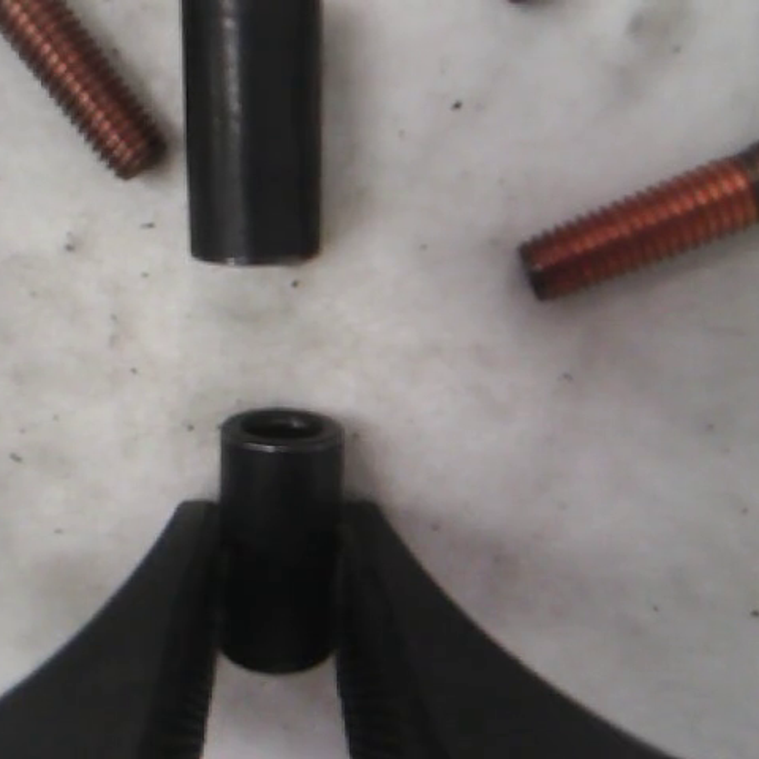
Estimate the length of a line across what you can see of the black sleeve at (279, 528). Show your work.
Physical span ≈ 3.6 cm
Edges: (276, 671), (283, 408)
Span in pixels = sqrt((283 - 276)^2 + (671 - 408)^2) = 263 px
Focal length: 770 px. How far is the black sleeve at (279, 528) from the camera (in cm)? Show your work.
Depth = focal length * physical span / span in pixels = 770 * 3.6 / 263 = 10.5 cm
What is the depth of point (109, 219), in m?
0.115
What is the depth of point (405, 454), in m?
0.116
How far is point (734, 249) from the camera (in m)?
0.102
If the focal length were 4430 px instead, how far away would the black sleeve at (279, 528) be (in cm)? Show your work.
Depth = focal length * physical span / span in pixels = 4430 * 3.6 / 263 = 60.6 cm
